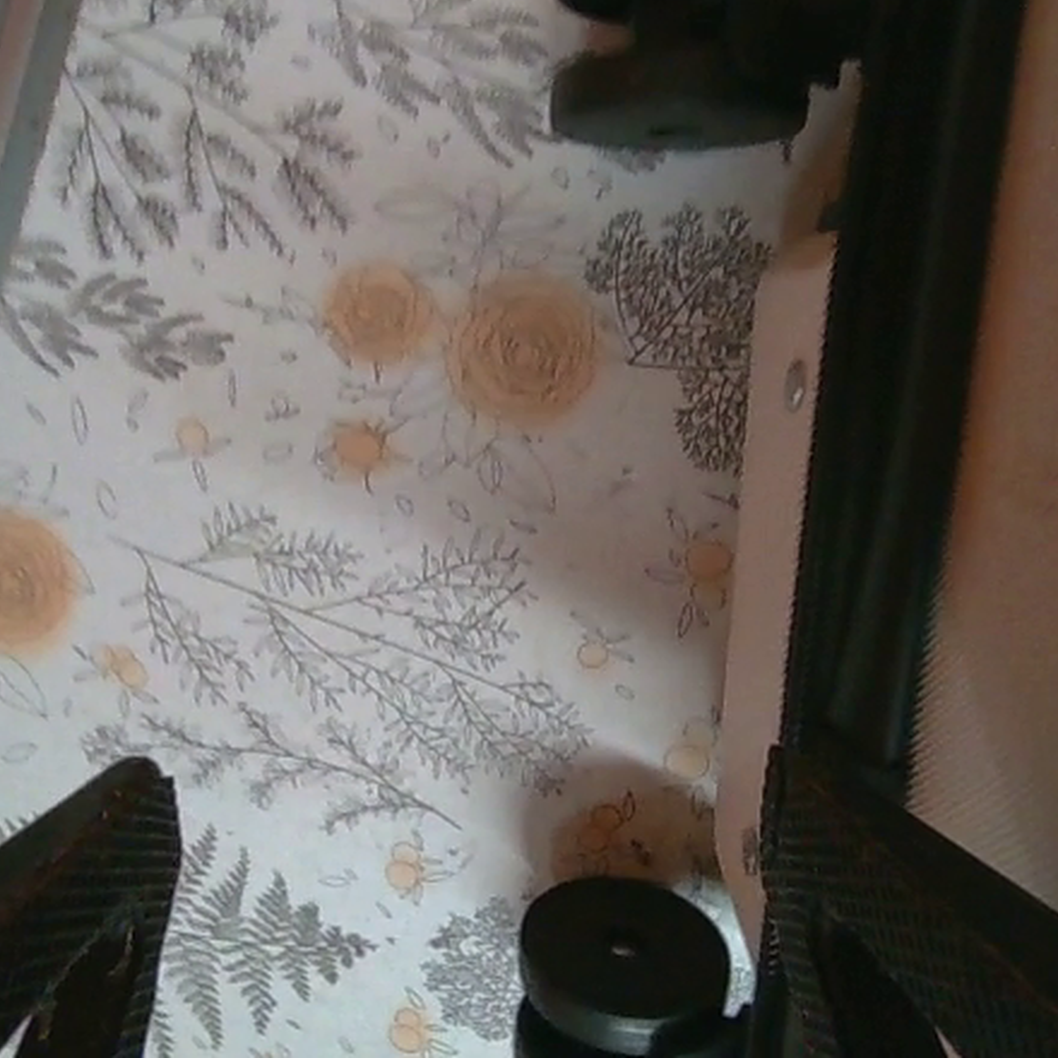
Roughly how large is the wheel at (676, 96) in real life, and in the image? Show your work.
Physical span: about 5.7 cm
Edges: (551, 96), (806, 96)
Span in pixels = 806 - 551 = 255 px
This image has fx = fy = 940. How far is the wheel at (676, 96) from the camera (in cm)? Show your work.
Distance = focal length * physical span / span in pixels = 940 * 5.7 / 255 = 21.0 cm
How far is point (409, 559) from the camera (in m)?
0.271
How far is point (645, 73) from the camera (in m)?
0.207
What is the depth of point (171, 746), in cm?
29.2
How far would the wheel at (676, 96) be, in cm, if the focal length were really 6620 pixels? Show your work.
Distance = focal length * physical span / span in pixels = 6620 * 5.7 / 255 = 148.0 cm
